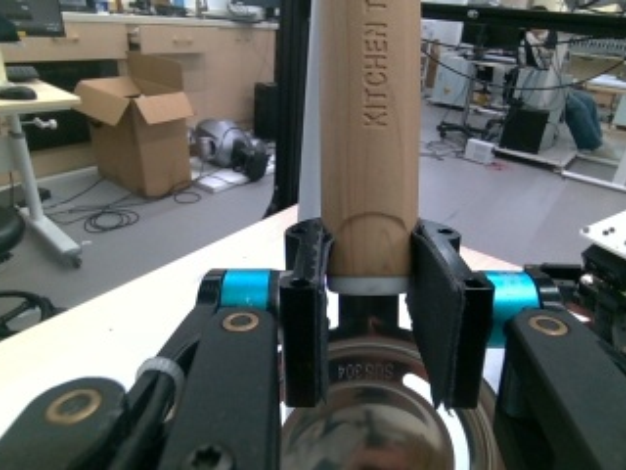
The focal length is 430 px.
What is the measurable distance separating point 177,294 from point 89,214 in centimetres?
181.9

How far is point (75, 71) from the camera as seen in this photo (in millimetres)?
2375

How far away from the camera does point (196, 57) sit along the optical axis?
2906mm

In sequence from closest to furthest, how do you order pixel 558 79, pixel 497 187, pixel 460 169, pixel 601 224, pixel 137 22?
pixel 601 224 < pixel 137 22 < pixel 497 187 < pixel 460 169 < pixel 558 79

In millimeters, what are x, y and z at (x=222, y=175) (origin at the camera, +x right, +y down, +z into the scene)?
(-549, -362, 2598)

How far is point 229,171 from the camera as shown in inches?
104.30

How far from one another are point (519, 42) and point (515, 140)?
80.3 centimetres

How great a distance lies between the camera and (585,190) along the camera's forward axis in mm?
2979

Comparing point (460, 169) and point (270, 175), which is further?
point (460, 169)

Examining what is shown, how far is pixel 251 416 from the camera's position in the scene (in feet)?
0.168

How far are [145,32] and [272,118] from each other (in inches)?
41.53

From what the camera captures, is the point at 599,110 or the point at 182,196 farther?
the point at 599,110

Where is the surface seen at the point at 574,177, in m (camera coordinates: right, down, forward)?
(2.039, -0.450, 3.227)

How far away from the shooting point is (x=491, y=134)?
374.3 centimetres

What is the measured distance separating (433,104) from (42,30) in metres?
4.153

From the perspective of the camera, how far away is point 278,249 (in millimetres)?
646

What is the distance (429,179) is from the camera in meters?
2.953
